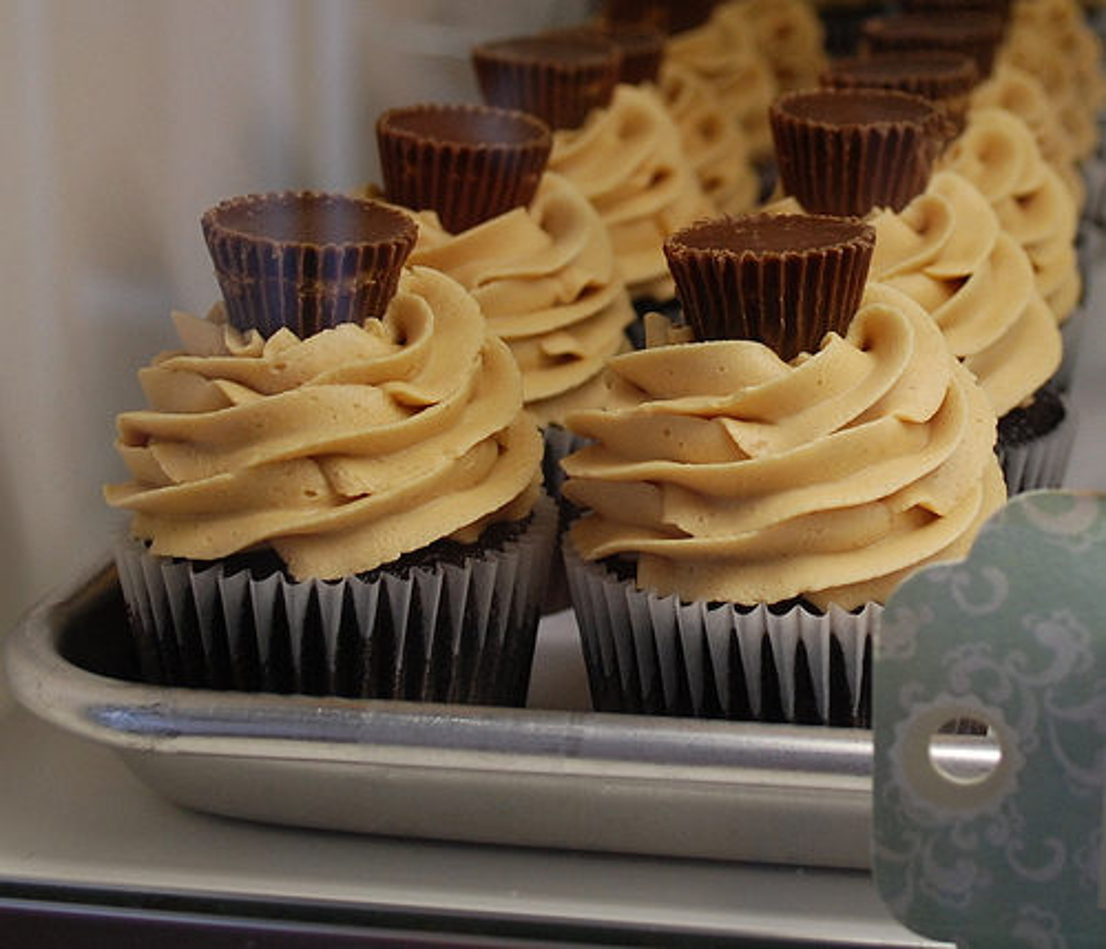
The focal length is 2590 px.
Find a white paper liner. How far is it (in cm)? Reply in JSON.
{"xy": [348, 622], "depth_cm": 42.3}
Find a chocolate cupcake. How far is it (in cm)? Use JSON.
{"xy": [768, 481], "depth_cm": 41.1}
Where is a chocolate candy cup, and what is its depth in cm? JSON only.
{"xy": [306, 259], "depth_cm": 41.4}
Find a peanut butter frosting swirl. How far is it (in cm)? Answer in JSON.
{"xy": [330, 436], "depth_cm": 41.4}
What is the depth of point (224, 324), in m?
0.428
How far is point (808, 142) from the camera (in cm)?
48.8
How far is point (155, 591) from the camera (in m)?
0.427
